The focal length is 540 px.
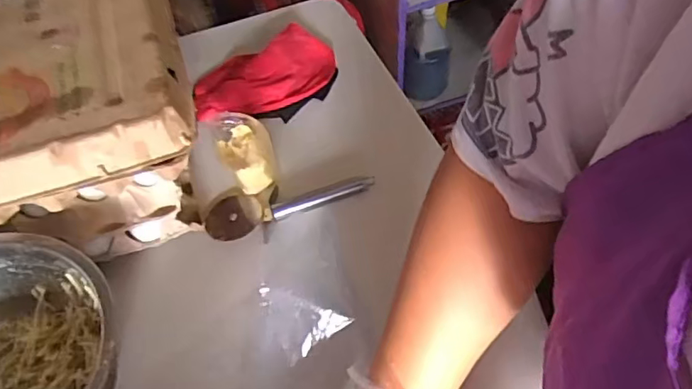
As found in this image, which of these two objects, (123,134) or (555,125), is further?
(123,134)

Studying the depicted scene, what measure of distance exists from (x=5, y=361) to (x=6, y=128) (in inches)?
8.01

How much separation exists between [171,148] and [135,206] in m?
0.090

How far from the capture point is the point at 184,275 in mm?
521

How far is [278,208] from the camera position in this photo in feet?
1.837

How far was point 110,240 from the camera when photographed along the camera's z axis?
51.2 centimetres

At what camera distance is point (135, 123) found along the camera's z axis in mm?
428

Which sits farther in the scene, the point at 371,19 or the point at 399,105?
the point at 371,19

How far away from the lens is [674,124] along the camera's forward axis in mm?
185

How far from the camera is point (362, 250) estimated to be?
535 mm

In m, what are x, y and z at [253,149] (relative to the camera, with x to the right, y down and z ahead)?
(-0.095, -0.047, 0.553)

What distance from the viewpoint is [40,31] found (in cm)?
50.8

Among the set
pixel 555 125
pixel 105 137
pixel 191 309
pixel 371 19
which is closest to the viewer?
pixel 555 125

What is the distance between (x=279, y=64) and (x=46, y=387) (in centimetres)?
43.2

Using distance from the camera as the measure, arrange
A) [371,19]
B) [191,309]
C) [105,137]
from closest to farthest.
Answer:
[105,137] < [191,309] < [371,19]

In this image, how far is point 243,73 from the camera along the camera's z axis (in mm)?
670

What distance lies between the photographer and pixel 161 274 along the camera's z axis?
0.517 meters

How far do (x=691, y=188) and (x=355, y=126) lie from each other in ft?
1.576

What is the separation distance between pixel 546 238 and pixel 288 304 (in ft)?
0.736

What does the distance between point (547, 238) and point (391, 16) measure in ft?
4.129

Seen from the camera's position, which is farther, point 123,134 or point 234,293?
point 234,293

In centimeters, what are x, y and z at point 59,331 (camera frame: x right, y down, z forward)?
(-25.0, 12.0, 47.1)

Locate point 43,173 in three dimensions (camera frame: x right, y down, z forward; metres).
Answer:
(-0.238, -0.017, 0.423)
